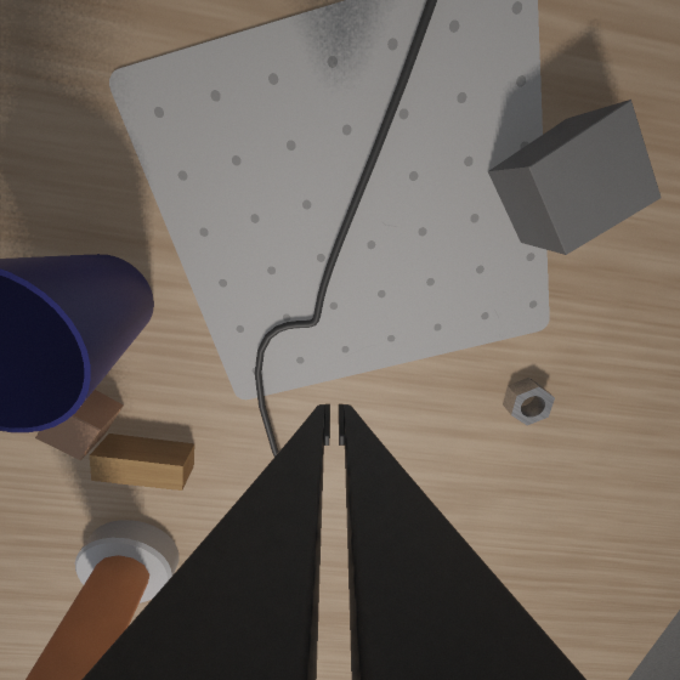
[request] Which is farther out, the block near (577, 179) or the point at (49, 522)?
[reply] point at (49, 522)
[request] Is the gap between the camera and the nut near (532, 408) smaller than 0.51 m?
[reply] yes
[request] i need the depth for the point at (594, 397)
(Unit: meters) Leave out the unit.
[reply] 0.324
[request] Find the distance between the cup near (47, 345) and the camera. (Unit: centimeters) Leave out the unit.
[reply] 24.9
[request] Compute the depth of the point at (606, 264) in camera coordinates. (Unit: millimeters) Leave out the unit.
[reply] 280
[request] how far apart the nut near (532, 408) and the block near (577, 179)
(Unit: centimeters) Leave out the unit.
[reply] 18.9
